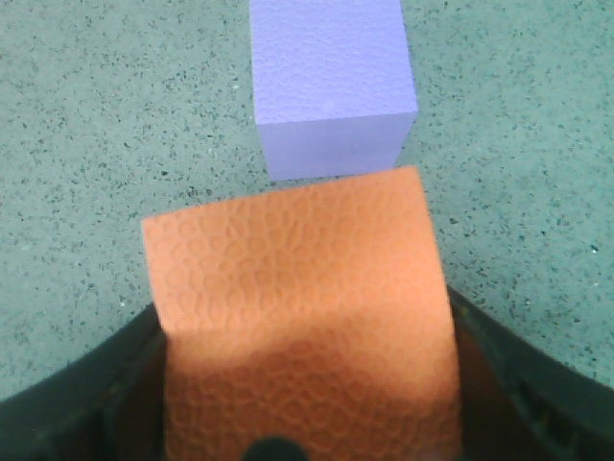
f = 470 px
Q1. Taking depth into account, what's the distance between the point at (544, 219) and the point at (264, 379)?
(A) 29.1 cm
(B) 17.7 cm
A1. B

Q2. Is the point at (544, 219) at a shallower depth than the point at (260, 18)?
(A) Yes
(B) No
A2. B

Q3. Which has more distance from the camera: the point at (341, 76) or the point at (554, 214)?
(A) the point at (341, 76)
(B) the point at (554, 214)
A3. B

Q4. What's the range from the camera to the point at (315, 356)?
(A) 5.9 cm
(B) 12.5 cm
(C) 18.1 cm
(D) 8.6 cm
A4. D

